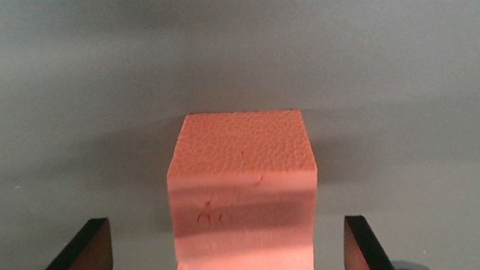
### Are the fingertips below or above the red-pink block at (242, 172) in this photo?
In the photo, the fingertips are below the red-pink block at (242, 172).

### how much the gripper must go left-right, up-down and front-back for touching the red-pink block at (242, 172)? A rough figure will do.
1 centimetre to the right, 3 centimetres up, 1 centimetre back.

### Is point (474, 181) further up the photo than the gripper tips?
Yes.

